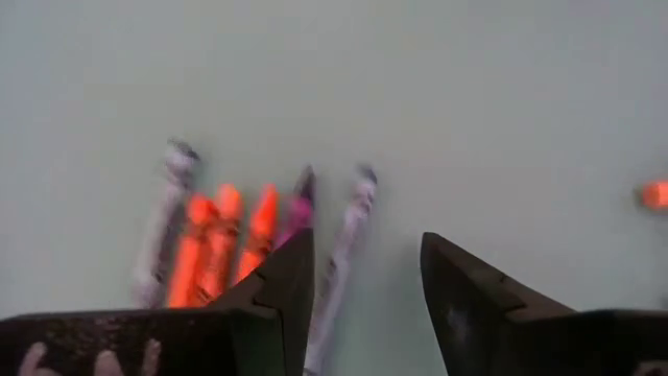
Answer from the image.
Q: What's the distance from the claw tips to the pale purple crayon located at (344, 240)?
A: ~13 mm
